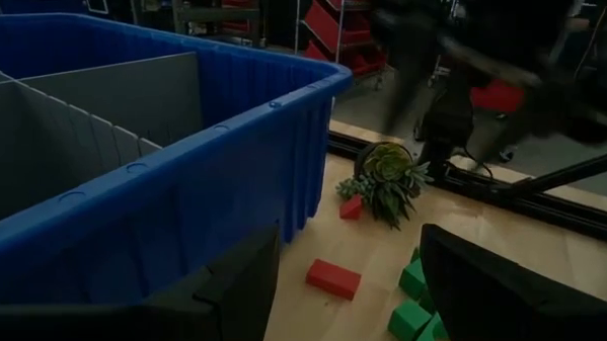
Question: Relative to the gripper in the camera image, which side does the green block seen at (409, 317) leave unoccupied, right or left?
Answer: left

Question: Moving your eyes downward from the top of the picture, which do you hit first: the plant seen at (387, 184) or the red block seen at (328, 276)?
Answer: the plant

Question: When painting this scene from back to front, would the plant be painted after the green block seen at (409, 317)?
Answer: no

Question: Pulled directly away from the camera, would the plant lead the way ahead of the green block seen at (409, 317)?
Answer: yes

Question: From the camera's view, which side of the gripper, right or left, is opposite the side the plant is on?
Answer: left

